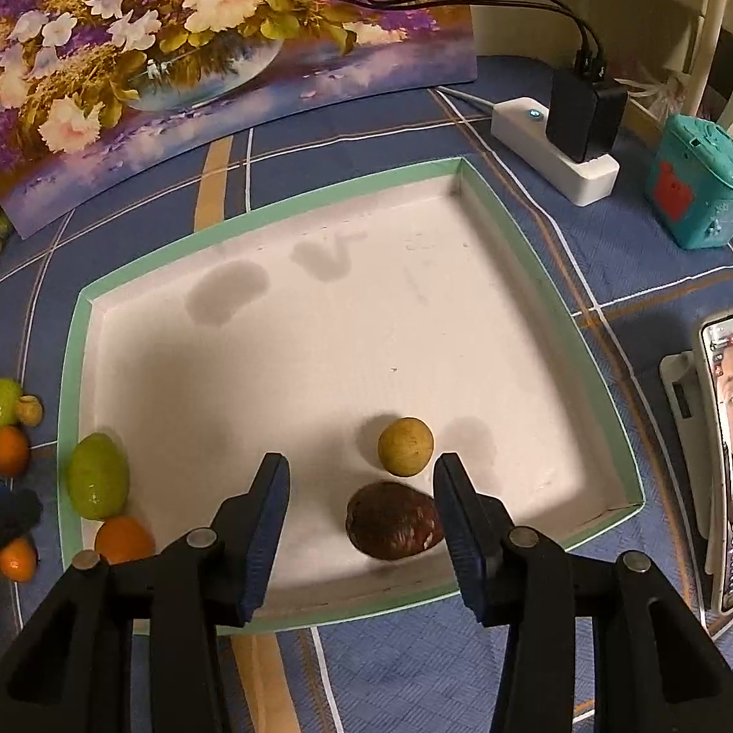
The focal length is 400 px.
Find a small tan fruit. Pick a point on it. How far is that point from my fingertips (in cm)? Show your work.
Where the fingertips would meet: at (361, 470), depth ≈ 12.9 cm
Small tan fruit: at (405, 446), depth ≈ 16.6 cm
Forward = object depth − fingertip depth = 16.6 − 12.9 = 3.7 cm
Right of the fingertips ≈ 1.9 cm
Down from the fingertips ≈ -0.1 cm
Total distance = √(forward² + right² + down²) = √(3.7² + 1.9² + (-0.1)²) = 4.2 cm
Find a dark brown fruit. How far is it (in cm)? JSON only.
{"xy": [391, 519], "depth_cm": 14.7}
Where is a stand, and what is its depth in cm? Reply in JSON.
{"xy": [690, 402], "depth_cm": 16.9}
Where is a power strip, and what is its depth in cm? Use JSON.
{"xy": [553, 152], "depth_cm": 23.7}
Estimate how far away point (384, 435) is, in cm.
17.4
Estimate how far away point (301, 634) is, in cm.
15.5
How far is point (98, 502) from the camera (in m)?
0.166
